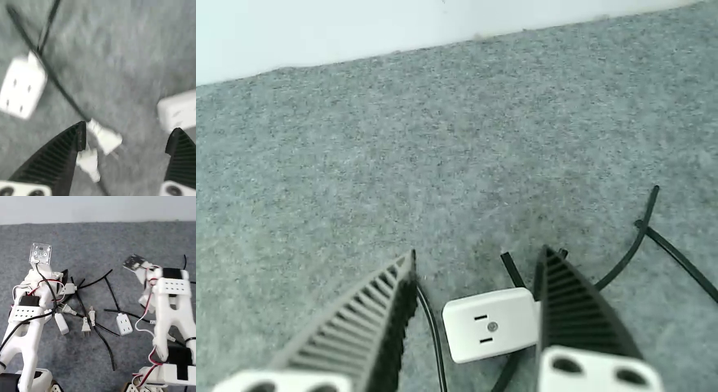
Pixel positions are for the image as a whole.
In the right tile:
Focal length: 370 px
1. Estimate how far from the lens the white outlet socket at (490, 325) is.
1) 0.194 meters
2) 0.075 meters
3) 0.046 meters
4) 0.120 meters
1) 0.194 meters
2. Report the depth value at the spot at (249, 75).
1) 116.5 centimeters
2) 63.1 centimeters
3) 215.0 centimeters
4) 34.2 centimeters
4) 34.2 centimeters
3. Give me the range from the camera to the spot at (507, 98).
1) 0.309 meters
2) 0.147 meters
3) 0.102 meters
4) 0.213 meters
1) 0.309 meters
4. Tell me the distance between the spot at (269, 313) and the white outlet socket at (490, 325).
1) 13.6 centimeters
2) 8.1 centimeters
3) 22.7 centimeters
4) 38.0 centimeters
1) 13.6 centimeters
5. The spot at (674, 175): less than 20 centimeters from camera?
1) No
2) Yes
1) No
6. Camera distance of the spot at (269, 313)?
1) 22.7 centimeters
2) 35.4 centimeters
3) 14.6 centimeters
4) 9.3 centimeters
1) 22.7 centimeters
